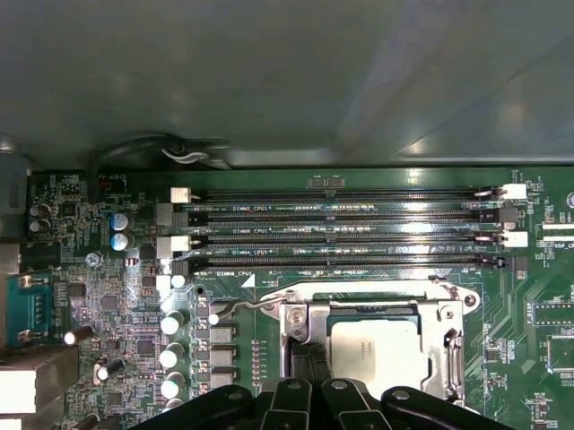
Between the point at (173,193) and the point at (351,393), the greater distance from the camera belongs to the point at (173,193).
The point at (305,179) is at a depth of 16.7 centimetres.
The estimated depth of the point at (257,381) from the camera is 16.5 centimetres.
The point at (122,328) is at a depth of 16.6 centimetres.
